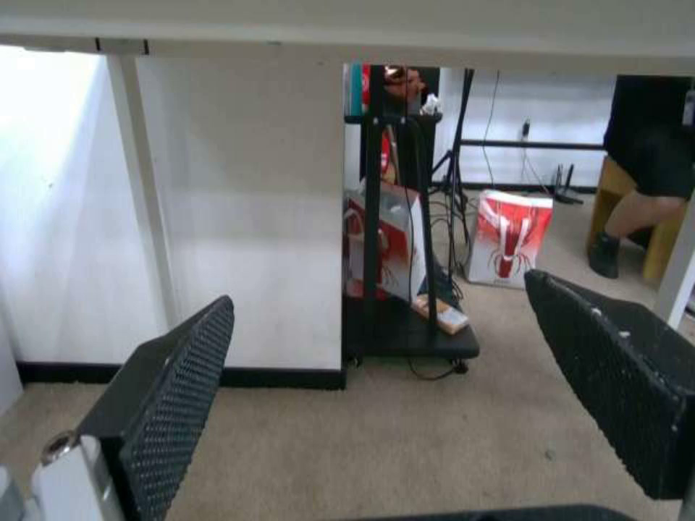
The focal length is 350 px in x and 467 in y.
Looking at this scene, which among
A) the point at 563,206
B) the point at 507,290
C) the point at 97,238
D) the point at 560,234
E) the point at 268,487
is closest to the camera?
the point at 268,487

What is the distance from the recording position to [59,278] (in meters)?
0.909

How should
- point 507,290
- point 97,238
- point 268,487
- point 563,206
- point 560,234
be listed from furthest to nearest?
point 563,206 > point 560,234 > point 507,290 > point 97,238 > point 268,487

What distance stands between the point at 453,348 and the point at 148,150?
887 millimetres

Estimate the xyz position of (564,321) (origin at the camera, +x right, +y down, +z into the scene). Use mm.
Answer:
(59, 12, 97)

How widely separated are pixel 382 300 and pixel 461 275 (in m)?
0.558

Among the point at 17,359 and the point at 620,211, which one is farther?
the point at 620,211

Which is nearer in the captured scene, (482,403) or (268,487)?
(268,487)

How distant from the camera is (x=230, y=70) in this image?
29.73 inches

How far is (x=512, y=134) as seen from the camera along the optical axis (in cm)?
287.9

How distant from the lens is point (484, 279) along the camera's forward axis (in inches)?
61.57

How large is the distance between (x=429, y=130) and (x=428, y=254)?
0.262 meters

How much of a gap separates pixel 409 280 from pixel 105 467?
109.1 cm

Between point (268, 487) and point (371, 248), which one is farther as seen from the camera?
point (371, 248)

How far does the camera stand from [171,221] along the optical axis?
2.831 ft

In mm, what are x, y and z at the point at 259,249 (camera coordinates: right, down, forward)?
(-230, -30, 889)

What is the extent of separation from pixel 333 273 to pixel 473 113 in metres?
2.358

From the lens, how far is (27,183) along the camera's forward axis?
83.2cm

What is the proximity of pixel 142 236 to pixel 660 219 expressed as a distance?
1907 mm

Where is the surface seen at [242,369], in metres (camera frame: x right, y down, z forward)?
(-0.305, 0.219, 0.986)

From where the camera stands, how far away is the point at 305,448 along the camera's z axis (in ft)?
2.788

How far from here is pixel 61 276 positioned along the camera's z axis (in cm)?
90.7

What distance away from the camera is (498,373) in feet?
3.594
